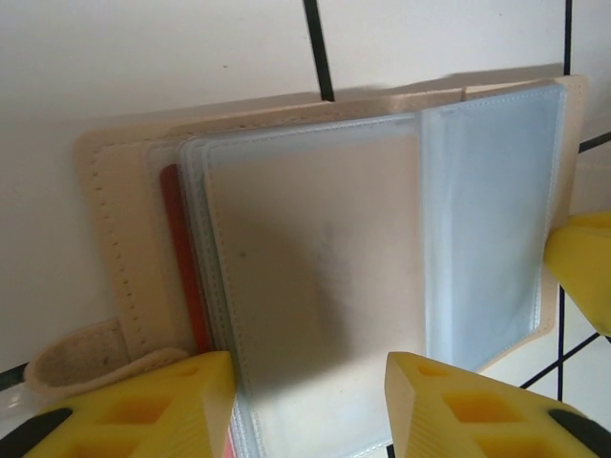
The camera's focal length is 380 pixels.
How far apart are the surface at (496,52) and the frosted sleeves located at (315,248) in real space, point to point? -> Looks like 89 millimeters.
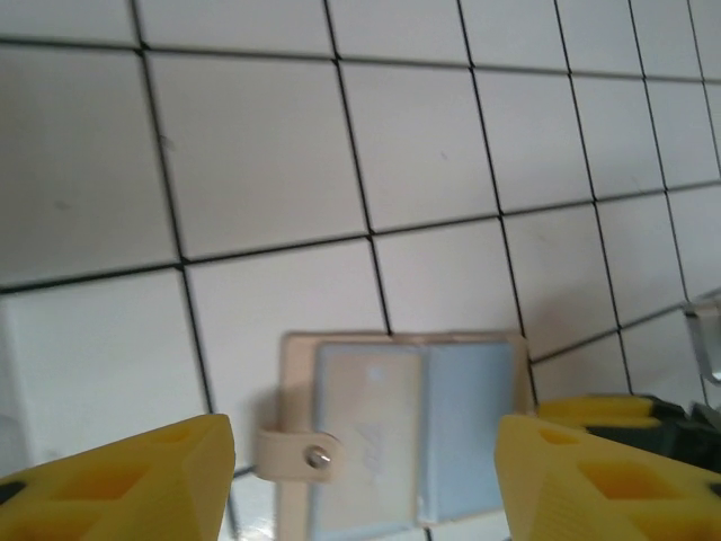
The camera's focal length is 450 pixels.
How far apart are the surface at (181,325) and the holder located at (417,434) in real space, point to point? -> Looks like 134 millimeters.
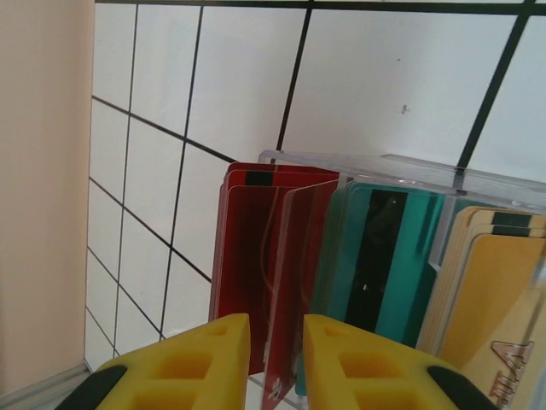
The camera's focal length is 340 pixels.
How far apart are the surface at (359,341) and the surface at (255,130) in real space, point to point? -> Looks like 167 millimeters.
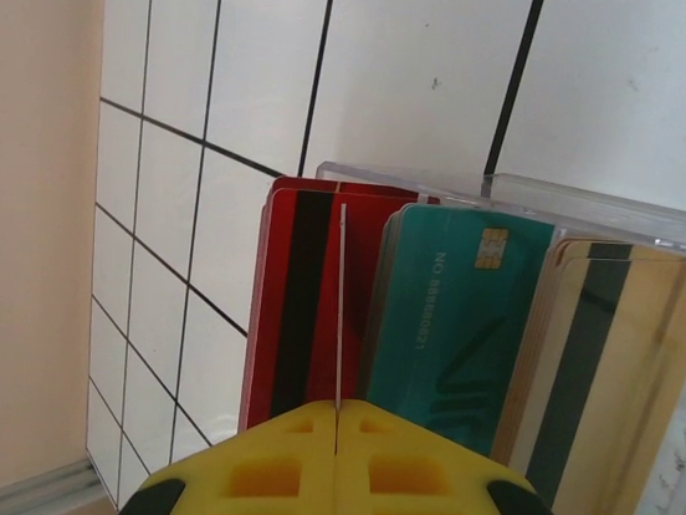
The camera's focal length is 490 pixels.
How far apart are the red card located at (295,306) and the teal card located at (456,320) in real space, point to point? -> Looks like 45 millimeters.
